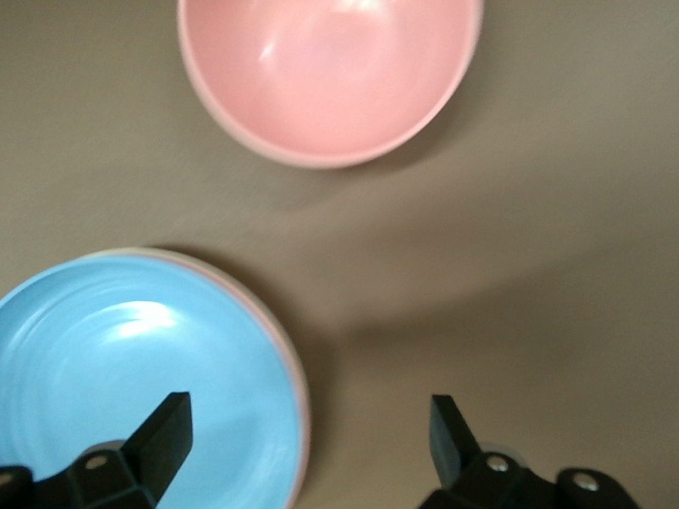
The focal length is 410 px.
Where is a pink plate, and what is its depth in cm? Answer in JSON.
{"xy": [319, 84], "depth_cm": 22.9}
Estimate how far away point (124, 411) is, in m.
0.26
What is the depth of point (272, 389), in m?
0.24
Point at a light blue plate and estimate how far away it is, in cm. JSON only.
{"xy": [107, 333], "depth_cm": 25.0}
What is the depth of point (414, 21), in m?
0.21
